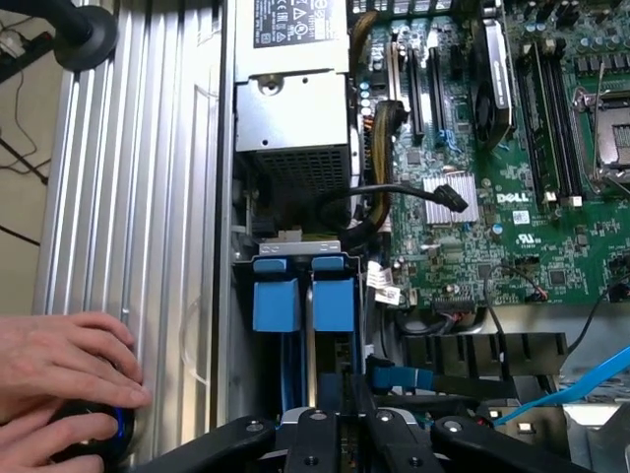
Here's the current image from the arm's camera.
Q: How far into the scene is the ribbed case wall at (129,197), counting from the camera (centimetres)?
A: 41.2 cm
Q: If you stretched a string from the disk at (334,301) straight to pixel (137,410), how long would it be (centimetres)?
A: 27.2 cm
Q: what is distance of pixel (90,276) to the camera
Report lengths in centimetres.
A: 39.9 cm
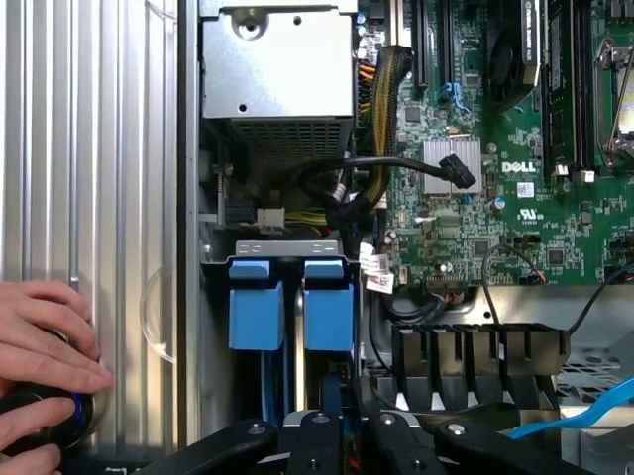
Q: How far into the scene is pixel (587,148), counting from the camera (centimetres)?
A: 29.8 cm
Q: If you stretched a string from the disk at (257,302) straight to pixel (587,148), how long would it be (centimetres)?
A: 28.5 cm
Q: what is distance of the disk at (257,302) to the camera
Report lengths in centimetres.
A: 17.0 cm
